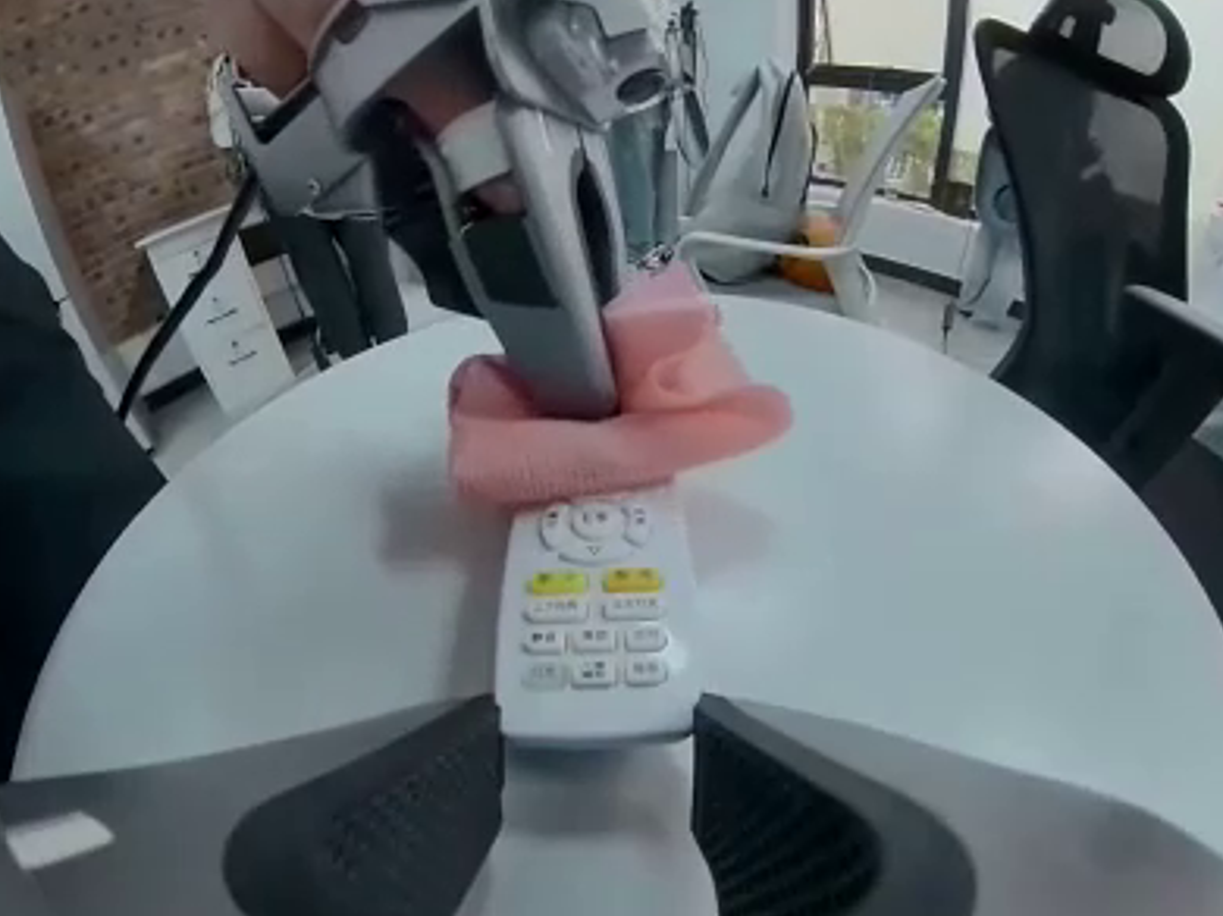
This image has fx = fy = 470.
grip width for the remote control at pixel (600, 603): 5.0 centimetres
